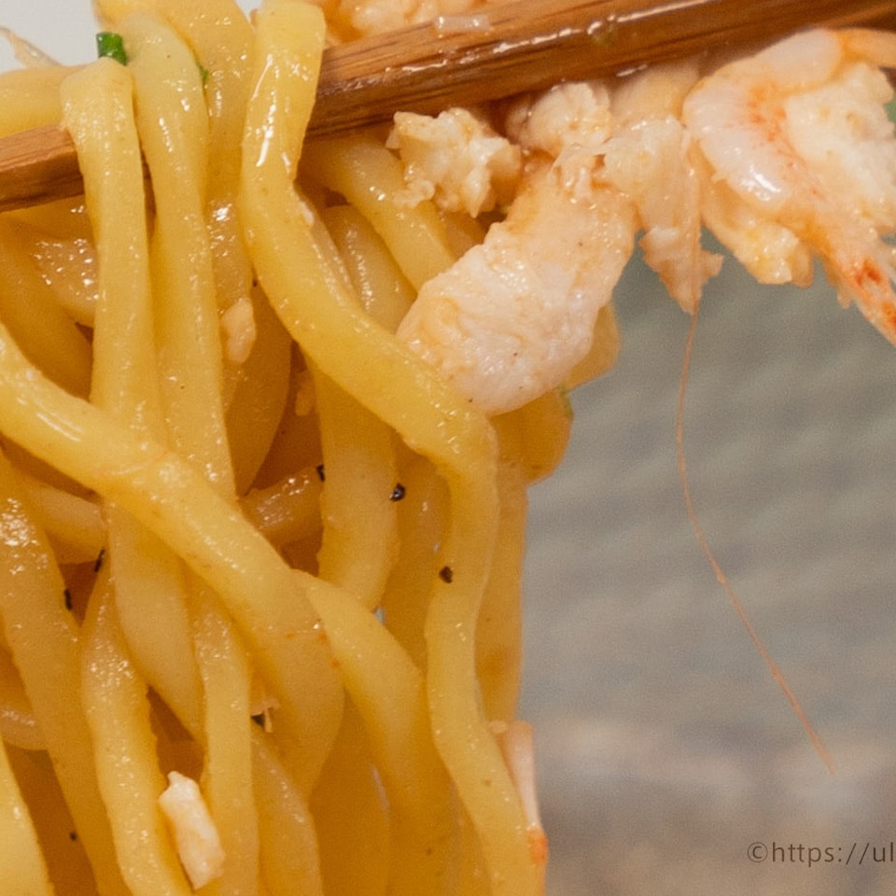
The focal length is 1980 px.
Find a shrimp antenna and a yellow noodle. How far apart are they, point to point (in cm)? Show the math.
Shrimp antenna: at (712, 559), depth ≈ 13.8 cm
Yellow noodle: at (129, 371), depth ≈ 12.2 cm
Offset across the image ≈ 3.9 cm
Depth offset = 13.8 − 12.2 = 1.6 cm
Distance = √(offset across the image² + depth offset²) = √(3.9² + 1.6²) = 4.2 cm
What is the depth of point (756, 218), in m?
0.13
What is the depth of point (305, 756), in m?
0.13
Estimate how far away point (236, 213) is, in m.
0.13
